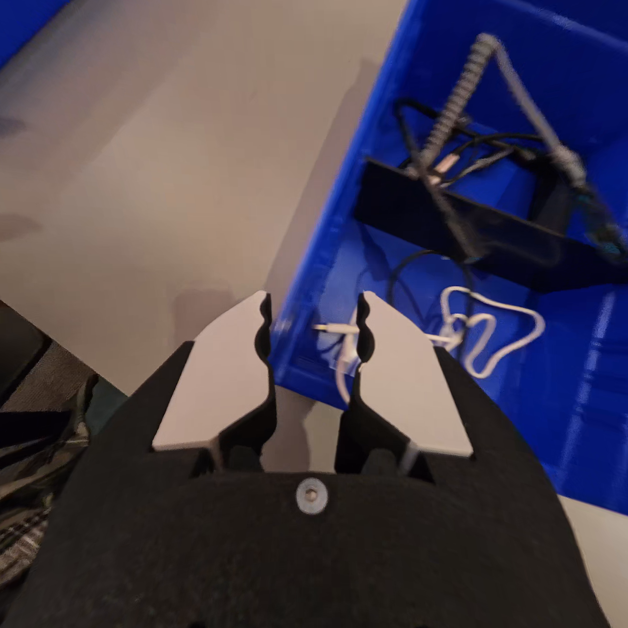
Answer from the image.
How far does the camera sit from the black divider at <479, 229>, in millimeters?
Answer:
Roughly 184 millimeters.
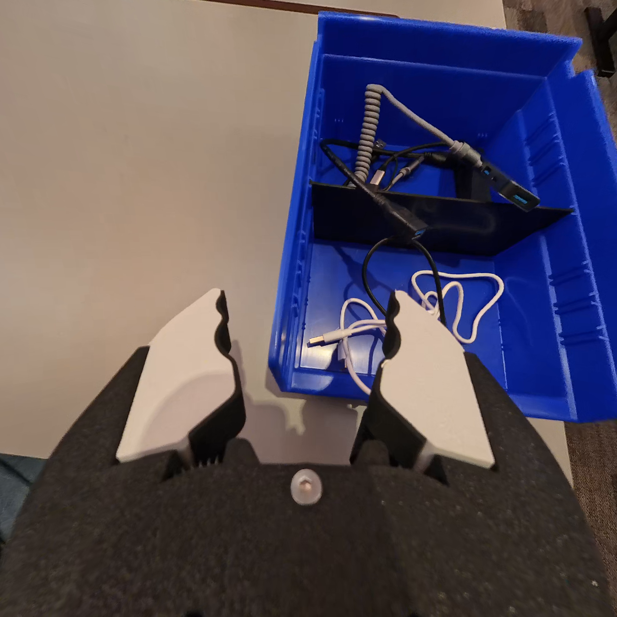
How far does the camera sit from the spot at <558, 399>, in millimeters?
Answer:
Roughly 182 millimeters.
